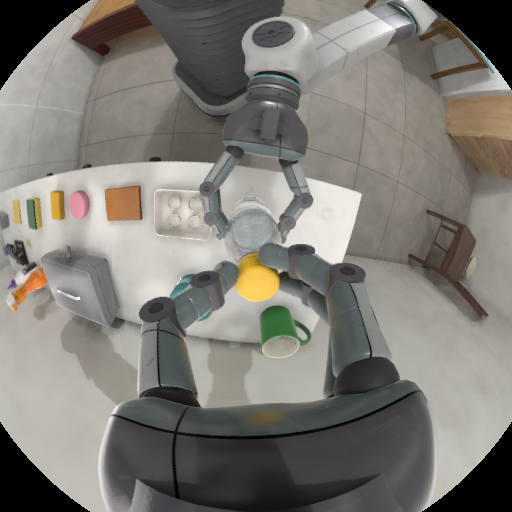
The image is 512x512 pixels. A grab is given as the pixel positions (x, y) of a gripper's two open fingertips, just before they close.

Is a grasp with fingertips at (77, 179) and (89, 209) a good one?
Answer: No

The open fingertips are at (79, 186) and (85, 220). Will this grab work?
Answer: Yes

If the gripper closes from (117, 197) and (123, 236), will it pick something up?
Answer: No

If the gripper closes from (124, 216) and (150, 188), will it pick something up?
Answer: No

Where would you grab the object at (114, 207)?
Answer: [[122, 181], [125, 224]]

